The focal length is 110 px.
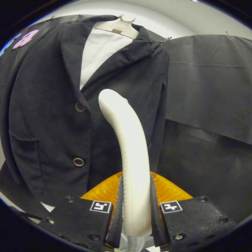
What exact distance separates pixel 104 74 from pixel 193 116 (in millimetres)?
427

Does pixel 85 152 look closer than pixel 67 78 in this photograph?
No

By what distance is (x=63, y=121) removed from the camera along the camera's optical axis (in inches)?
6.49

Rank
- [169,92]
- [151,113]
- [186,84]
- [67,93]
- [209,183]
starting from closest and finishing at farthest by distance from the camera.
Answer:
[67,93] < [151,113] < [209,183] < [186,84] < [169,92]

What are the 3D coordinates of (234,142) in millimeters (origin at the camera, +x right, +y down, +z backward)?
(418, 73, -274)

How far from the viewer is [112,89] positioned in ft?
0.627

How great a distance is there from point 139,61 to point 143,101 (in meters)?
0.102

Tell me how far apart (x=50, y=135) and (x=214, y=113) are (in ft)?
1.731

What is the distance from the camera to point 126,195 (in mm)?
89

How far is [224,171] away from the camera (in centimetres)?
28.9

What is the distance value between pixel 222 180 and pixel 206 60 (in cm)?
65.9

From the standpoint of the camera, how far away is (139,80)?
0.212m

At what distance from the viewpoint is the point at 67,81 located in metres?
0.152

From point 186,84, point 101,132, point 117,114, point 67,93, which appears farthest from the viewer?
point 186,84

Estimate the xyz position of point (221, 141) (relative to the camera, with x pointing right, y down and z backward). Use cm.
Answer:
(37.8, 7.1, -32.9)

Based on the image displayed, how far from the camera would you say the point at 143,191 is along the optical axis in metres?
0.089

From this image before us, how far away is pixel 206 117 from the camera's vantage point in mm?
383

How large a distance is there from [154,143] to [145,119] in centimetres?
9.0

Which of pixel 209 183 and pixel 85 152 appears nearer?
pixel 85 152

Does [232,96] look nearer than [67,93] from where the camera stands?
No

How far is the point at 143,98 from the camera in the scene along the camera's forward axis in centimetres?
22.4

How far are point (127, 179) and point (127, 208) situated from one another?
3.6 centimetres

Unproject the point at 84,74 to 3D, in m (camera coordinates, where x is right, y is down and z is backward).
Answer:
(-0.076, -0.102, -0.167)
